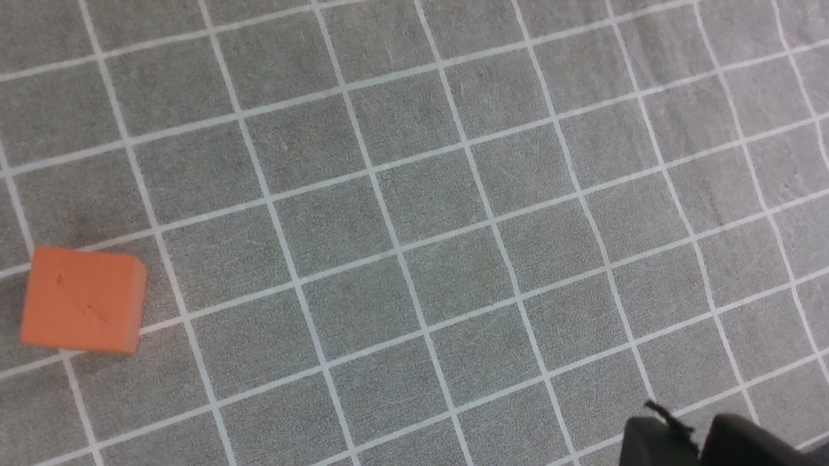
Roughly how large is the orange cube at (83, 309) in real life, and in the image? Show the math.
Real size ≈ 3.6 cm
Edges: (79, 349), (89, 252)
Size in the image = √((89 − 79)² + (349 − 252)²) = 98 px
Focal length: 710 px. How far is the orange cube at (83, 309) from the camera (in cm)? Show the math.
Depth = focal length × real size / size in the image = 710 × 3.6 / 98 = 26.1 cm
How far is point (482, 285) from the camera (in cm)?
34.1
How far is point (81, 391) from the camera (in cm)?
29.2
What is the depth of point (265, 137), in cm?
32.2
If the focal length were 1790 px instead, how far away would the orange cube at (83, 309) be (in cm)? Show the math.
Depth = focal length × real size / size in the image = 1790 × 3.6 / 98 = 65.8 cm
